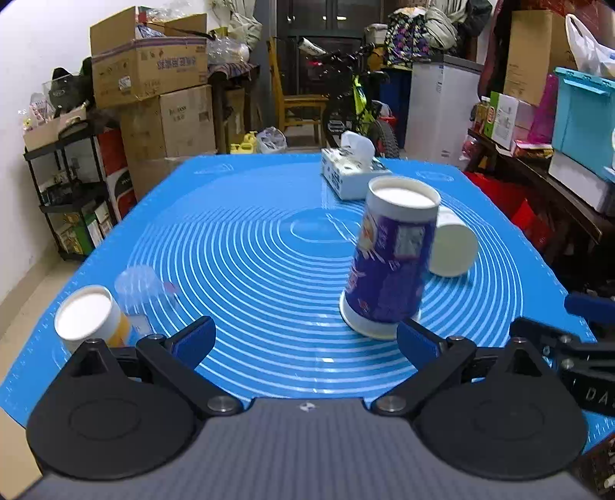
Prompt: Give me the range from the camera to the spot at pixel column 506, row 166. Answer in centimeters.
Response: approx. 104.2 cm

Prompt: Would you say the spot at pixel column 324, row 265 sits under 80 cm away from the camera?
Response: yes

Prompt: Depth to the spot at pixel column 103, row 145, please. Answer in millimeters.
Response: approx. 877 mm

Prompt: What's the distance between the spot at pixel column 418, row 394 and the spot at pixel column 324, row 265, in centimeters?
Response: approx. 26.2 cm

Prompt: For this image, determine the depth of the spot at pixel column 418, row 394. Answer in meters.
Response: approx. 0.063 m

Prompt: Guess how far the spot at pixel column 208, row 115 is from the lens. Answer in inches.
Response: approx. 45.8 in

